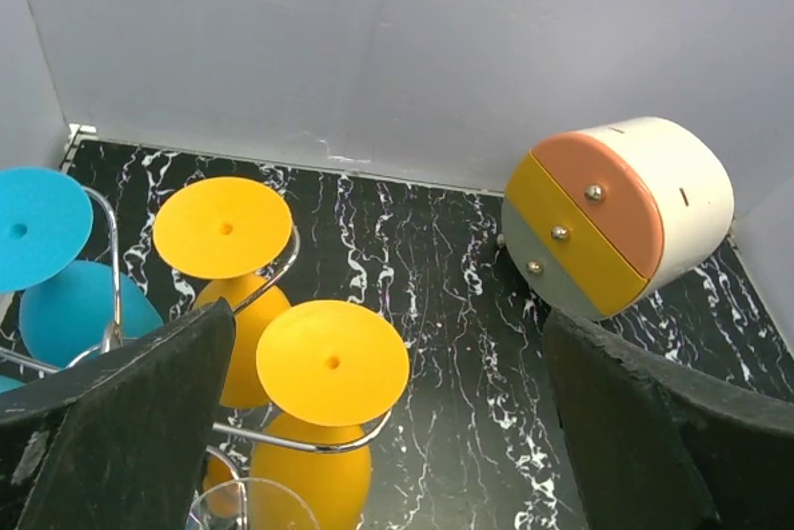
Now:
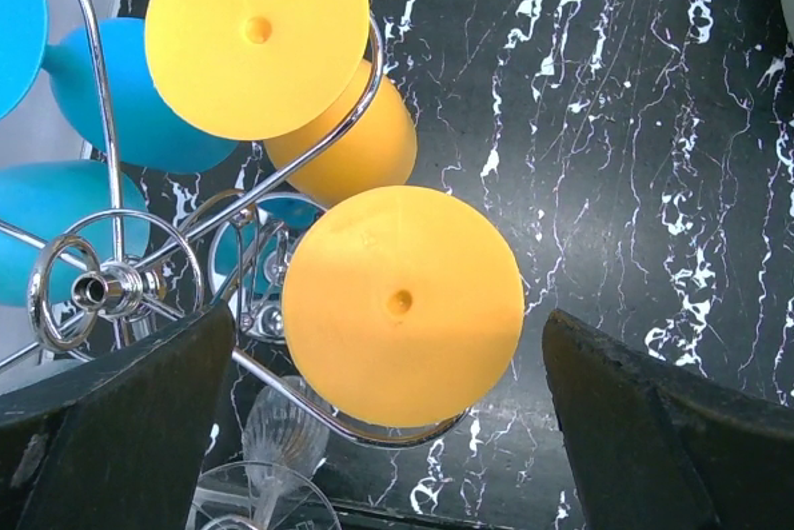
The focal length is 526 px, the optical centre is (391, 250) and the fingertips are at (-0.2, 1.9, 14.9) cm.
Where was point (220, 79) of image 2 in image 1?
[203, 251]
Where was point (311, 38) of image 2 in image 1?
[258, 231]
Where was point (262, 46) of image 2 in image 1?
[226, 236]
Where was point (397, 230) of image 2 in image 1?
[323, 324]
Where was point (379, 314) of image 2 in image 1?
[319, 370]
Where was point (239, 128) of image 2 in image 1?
[208, 270]
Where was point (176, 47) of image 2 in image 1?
[175, 236]
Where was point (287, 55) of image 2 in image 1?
[240, 240]
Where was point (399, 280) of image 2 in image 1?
[330, 351]
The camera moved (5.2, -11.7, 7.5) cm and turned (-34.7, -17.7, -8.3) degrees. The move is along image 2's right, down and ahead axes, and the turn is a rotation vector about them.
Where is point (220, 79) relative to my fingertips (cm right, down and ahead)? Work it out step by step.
Same point in image 1: (203, 251)
Lens distortion: small
Corrected for the turn = (203, 251) rotated by (34.7, 17.7, 8.3) degrees = (384, -123)
Shift in y = -123 - 79 = -202 px
Pixels from centre = -123 - 250 = -373 px
Depth = (focal length * move down - pixels from centre * move ahead) / shift = (526 * (-11.7) - (-373) * 7.5) / (-202) = (-6154.2 - (-2797.5)) / (-202) = -3356.7 / (-202) = 16.6 cm
Right of the camera = (x - centre x) * depth / focal length = (220 - 391) * 16.6 / 526 = -5.4 cm
Down from the camera = (y - centre y) * depth / focal length = (79 - 250) * 16.6 / 526 = -5.4 cm
Offset = (right, down, depth) - fingertips = (-5.4, -5.4, 16.6) - (-0.2, 1.9, 14.9) = (-5.2, -7.3, 1.7) cm
Between the fingers? no
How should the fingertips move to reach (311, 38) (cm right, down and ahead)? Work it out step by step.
Same point in image 1: (258, 231)
Lens distortion: small
Corrected for the turn = (258, 231) rotated by (34.7, 17.7, 8.3) degrees = (449, -150)
Shift in y = -150 - 38 = -188 px
Pixels from centre = -150 - 250 = -400 px
Depth = (focal length * move down - pixels from centre * move ahead) / shift = (526 * (-11.7) - (-400) * 7.5) / (-188) = (-6154.2 - (-3000)) / (-188) = -3154.2 / (-188) = 16.8 cm
Right of the camera = (x - centre x) * depth / focal length = (311 - 391) * 16.8 / 526 = -2.6 cm
Down from the camera = (y - centre y) * depth / focal length = (38 - 250) * 16.8 / 526 = -6.8 cm
Offset = (right, down, depth) - fingertips = (-2.6, -6.8, 16.8) - (-0.2, 1.9, 14.9) = (-2.4, -8.7, 1.9) cm
Between the fingers? no
